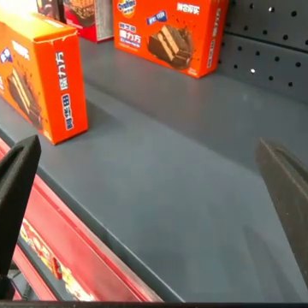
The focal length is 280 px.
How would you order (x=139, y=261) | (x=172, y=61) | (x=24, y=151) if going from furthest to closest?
(x=172, y=61), (x=139, y=261), (x=24, y=151)

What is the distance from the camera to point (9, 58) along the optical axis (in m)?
0.270

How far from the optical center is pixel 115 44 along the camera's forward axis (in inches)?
18.96

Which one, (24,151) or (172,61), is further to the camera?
(172,61)

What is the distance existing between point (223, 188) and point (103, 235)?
0.371 feet

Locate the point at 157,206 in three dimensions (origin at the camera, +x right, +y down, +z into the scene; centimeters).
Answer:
(0.3, 4.3, 23.1)

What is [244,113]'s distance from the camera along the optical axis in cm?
33.9

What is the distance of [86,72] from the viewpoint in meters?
0.396

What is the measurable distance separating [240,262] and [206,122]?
0.526ft

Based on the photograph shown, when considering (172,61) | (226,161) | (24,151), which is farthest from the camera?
(172,61)

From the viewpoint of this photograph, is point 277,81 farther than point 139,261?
Yes

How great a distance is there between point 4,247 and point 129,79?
32.9cm

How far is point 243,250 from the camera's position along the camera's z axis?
213 mm

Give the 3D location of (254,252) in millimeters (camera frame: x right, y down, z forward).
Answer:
(73, 72, 212)

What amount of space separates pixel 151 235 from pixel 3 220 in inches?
5.59

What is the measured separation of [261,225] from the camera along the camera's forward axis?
22.9cm

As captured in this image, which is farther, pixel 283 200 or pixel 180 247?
pixel 180 247

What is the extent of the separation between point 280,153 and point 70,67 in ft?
0.659

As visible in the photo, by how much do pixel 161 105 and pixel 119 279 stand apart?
8.33 inches

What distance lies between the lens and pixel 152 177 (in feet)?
0.831

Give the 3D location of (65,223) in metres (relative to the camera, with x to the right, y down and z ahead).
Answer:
(-0.069, 0.054, 0.213)

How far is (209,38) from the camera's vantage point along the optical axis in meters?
0.377

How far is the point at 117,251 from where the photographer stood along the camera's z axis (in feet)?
0.649
